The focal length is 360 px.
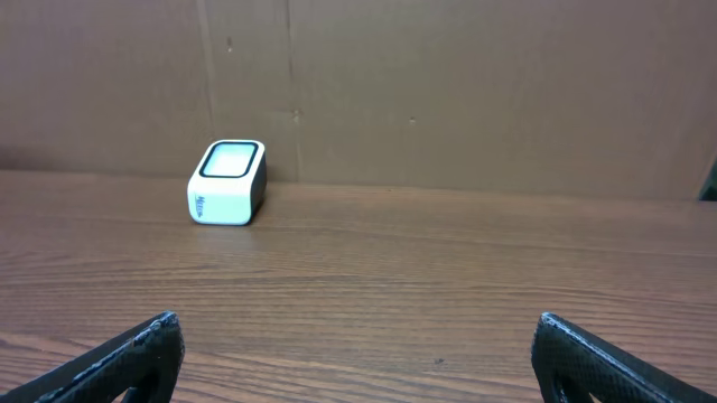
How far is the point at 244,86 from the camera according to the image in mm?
602

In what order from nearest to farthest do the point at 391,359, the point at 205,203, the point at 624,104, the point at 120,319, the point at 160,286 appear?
the point at 391,359 < the point at 120,319 < the point at 160,286 < the point at 205,203 < the point at 624,104

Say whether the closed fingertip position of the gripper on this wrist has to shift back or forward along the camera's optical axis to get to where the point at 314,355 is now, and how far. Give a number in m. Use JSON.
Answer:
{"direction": "forward", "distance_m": 0.217}

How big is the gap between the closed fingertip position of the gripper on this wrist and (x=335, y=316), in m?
0.27

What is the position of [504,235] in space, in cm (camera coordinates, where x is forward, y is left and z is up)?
(49.0, -20.2, -4.8)

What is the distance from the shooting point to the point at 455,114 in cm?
58.0

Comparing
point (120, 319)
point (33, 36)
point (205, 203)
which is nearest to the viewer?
point (120, 319)

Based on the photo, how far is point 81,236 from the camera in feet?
1.60

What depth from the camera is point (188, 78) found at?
608 mm

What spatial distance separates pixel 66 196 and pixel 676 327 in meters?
0.84

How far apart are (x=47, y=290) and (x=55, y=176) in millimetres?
408

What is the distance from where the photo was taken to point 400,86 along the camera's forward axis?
57.2 cm

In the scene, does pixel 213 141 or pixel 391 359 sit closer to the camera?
pixel 391 359

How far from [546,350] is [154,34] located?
69.3 centimetres

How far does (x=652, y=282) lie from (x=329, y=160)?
1.548 feet

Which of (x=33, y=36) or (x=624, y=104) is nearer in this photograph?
(x=624, y=104)

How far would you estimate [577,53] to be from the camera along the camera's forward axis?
522mm

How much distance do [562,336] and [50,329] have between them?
0.43m

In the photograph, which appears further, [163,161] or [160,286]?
[163,161]

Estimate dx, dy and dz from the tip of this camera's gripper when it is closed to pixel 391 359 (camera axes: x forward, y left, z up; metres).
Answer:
(0.212, -0.031, -0.101)

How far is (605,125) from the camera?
0.56m

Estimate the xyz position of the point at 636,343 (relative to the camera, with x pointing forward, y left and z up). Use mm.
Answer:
(323, -253, -128)

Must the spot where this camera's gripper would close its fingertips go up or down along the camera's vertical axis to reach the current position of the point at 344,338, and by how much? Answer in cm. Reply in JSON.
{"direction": "down", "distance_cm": 9.1}

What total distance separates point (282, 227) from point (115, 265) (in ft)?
0.67

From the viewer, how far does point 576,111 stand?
55.6cm

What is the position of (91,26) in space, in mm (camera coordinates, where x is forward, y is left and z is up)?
(591, 434, 286)

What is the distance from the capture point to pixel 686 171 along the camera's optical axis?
57.5cm
